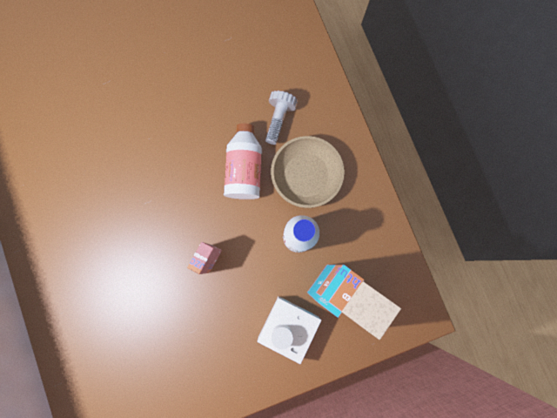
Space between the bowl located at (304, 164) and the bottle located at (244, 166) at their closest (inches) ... 0.7
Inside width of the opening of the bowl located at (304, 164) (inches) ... 4.4
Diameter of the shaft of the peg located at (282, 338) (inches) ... 1.2
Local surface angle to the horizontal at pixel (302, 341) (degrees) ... 1
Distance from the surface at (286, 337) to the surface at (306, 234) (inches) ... 6.4
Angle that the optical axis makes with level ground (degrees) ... 82
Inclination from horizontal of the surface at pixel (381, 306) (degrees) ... 11
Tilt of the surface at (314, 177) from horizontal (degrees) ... 0
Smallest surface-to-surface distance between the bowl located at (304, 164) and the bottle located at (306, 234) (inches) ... 0.8
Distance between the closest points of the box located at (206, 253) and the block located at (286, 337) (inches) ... 4.7
